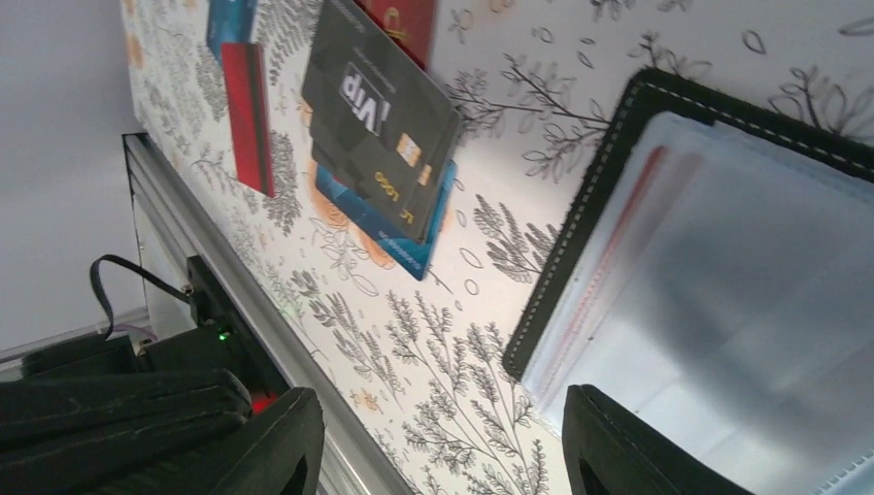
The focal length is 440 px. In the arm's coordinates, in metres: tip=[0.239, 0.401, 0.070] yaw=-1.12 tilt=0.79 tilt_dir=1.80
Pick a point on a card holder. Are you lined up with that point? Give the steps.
Card holder: at (660, 93)
Spot straight below the gripper: (569, 332)
Error right in the image ~ 0.016 m
Error up in the image ~ 0.065 m
Image right, in the arm's axes = (cos(yaw), sin(yaw)) = (cos(-1.12), sin(-1.12)) = (0.436, -0.900)
Image up, in the arm's axes = (-sin(yaw), cos(yaw)) = (0.900, 0.436)
Move = error right * image right + error up * image up = 0.016 * (0.436, -0.900) + 0.065 * (0.900, 0.436) = (0.065, 0.014) m
Target = tip + move = (0.239, 0.401) + (0.065, 0.014) = (0.304, 0.415) m
Distance to move = sqrt(0.065**2 + 0.014**2) = 0.066 m
Lined up (within 0.02 m)? 0.066 >= 0.02, so no
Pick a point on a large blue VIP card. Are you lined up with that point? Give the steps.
Large blue VIP card: at (410, 253)
Spot straight below the gripper: (569, 332)
Error right in the image ~ -0.078 m
Error up in the image ~ 0.006 m
Image right, in the arm's axes = (cos(yaw), sin(yaw)) = (cos(-1.12), sin(-1.12)) = (0.436, -0.900)
Image up, in the arm's axes = (-sin(yaw), cos(yaw)) = (0.900, 0.436)
Move = error right * image right + error up * image up = -0.078 * (0.436, -0.900) + 0.006 * (0.900, 0.436) = (-0.029, 0.073) m
Target = tip + move = (0.239, 0.401) + (-0.029, 0.073) = (0.210, 0.474) m
Distance to move = sqrt((-0.029)**2 + 0.073**2) = 0.079 m
Lined up (within 0.02 m)? 0.079 >= 0.02, so no
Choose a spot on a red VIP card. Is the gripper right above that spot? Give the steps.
Red VIP card: at (241, 54)
Spot straight below the gripper: (569, 332)
Error right in the image ~ -0.215 m
Error up in the image ~ 0.098 m
Image right, in the arm's axes = (cos(yaw), sin(yaw)) = (cos(-1.12), sin(-1.12)) = (0.436, -0.900)
Image up, in the arm's axes = (-sin(yaw), cos(yaw)) = (0.900, 0.436)
Move = error right * image right + error up * image up = -0.215 * (0.436, -0.900) + 0.098 * (0.900, 0.436) = (-0.006, 0.236) m
Target = tip + move = (0.239, 0.401) + (-0.006, 0.236) = (0.233, 0.637) m
Distance to move = sqrt((-0.006)**2 + 0.236**2) = 0.236 m
Lined up (within 0.02 m)? 0.236 >= 0.02, so no
